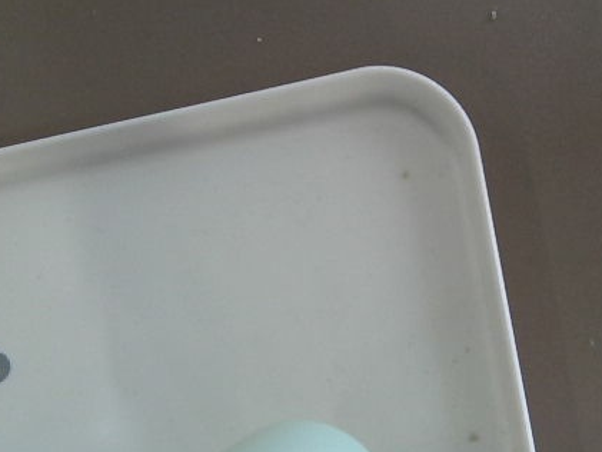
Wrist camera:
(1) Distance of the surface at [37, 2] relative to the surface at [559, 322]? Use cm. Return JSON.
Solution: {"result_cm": 23.0}
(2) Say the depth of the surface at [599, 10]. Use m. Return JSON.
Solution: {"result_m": 0.220}
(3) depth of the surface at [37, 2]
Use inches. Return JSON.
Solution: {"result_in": 10.5}
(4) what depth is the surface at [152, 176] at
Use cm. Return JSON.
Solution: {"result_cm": 25.3}
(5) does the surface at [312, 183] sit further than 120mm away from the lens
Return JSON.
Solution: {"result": true}
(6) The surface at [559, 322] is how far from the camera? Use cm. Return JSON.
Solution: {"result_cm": 21.9}
